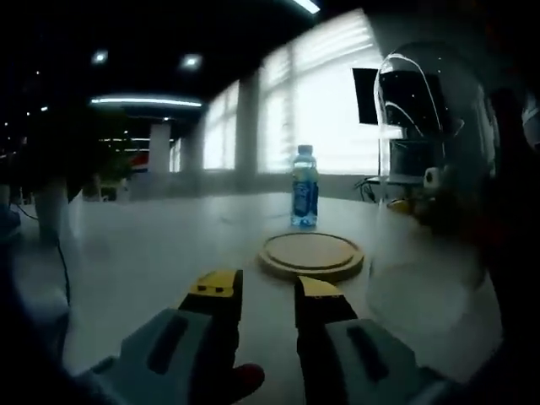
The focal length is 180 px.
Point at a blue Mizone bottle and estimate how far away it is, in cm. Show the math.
Location: (305, 164)
Edges: (293, 186), (317, 186)
Span in pixels = 317 - 293 = 24 px
Actual span ≈ 6.2 cm
Distance = focal length · actual span / span in pixels = 180 · 6.2 / 24 = 46.5 cm
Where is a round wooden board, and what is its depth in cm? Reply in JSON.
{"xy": [323, 256], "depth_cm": 24.3}
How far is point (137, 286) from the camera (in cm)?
14.6
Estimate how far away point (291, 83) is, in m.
1.859
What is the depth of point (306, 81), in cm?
169.0
